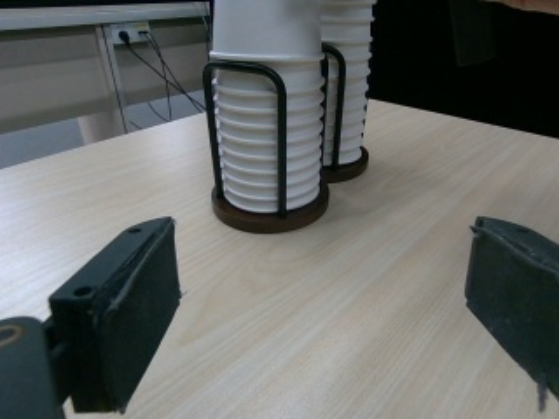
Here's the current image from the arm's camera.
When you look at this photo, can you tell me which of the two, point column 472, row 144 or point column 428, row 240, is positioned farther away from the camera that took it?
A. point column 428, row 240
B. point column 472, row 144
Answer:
B
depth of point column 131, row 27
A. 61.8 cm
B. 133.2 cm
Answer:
B
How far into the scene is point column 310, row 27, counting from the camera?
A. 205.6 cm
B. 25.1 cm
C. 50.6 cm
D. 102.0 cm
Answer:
B
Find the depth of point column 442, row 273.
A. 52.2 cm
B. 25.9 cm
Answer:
B
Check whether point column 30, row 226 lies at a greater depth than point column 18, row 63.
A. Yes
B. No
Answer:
B
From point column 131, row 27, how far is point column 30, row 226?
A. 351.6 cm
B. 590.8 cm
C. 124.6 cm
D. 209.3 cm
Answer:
C
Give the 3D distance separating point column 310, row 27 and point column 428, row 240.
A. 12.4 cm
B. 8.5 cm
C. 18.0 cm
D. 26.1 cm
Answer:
C
